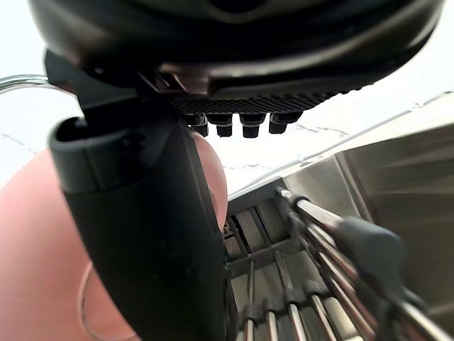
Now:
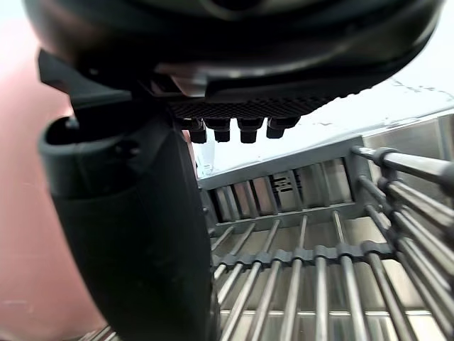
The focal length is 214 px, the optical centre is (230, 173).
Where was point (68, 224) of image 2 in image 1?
on the gripper
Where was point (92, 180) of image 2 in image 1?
on the gripper
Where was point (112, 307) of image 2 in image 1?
on the gripper
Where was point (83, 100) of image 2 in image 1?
on the gripper
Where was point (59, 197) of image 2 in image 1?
on the gripper
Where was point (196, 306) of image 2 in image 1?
on the gripper
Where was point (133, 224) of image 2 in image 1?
on the gripper
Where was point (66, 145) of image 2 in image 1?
on the gripper
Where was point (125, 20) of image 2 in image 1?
on the gripper
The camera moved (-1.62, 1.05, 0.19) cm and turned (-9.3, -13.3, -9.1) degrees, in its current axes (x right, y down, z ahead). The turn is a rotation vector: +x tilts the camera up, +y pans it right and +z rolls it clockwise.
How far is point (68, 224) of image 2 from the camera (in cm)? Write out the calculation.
Match in image 1: it moves with the camera, so can't triangulate
Estimated depth: about 5.0 cm
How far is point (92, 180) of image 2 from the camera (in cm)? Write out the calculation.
Match in image 1: it moves with the camera, so can't triangulate
Estimated depth: about 4.6 cm
